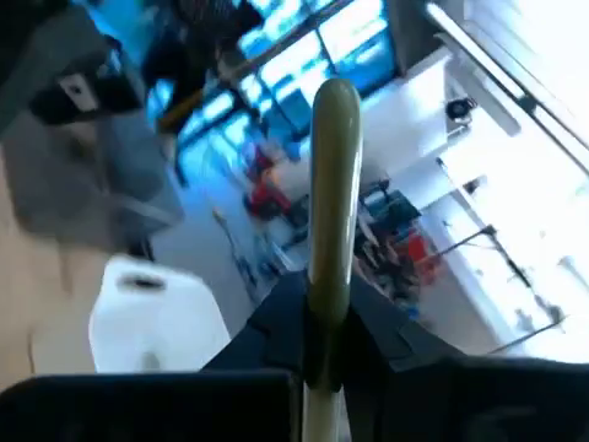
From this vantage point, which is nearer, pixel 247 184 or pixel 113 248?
pixel 113 248

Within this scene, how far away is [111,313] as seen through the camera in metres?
0.324

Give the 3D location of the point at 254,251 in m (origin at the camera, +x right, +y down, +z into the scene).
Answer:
(-0.385, 0.286, 3.793)

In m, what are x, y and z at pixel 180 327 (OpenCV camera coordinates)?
(-0.111, 0.103, 0.382)

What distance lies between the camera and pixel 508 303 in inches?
136.03

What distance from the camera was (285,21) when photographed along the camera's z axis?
319.8cm

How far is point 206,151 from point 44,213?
3.736 m

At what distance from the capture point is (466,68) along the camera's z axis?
339.1 cm

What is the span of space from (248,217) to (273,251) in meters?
0.468

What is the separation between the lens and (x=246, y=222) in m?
4.019

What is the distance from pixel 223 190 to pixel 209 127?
0.710 meters

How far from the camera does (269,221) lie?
4464mm

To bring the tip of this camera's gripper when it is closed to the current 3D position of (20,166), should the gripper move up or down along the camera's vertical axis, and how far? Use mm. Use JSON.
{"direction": "up", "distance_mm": 67}

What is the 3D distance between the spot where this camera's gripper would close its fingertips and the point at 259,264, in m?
3.591

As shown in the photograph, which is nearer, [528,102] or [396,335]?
[396,335]

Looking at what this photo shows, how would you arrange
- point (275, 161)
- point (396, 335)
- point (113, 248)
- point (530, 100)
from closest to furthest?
point (396, 335), point (113, 248), point (530, 100), point (275, 161)

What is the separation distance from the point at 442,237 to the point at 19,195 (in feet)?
11.829

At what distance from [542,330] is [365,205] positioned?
1803 mm

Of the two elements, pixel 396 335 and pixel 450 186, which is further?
pixel 450 186

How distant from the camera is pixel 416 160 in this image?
368.1 centimetres

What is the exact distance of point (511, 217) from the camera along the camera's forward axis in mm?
3460

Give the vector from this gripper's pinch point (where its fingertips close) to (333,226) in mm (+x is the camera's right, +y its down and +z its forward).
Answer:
(1, -18, -36)

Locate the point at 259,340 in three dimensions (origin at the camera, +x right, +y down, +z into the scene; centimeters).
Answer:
(-0.6, 2.0, 6.6)

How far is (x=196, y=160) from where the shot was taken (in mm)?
3598

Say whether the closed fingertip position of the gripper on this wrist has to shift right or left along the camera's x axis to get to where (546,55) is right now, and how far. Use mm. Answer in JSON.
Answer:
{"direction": "right", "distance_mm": 1778}

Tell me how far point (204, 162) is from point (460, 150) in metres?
2.338

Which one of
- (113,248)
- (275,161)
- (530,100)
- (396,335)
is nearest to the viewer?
(396,335)
